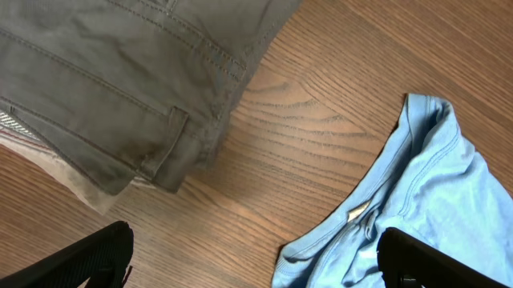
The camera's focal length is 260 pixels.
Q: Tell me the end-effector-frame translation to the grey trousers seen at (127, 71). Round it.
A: 8 centimeters left, 4 centimeters up and 9 centimeters forward
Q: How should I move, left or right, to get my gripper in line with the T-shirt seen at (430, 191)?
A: right
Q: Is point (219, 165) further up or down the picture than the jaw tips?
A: up
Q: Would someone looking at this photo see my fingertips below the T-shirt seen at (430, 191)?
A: yes
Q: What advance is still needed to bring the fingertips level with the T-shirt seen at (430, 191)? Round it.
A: 14 centimeters
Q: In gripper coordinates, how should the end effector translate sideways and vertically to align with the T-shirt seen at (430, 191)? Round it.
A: 17 centimeters right and 8 centimeters down
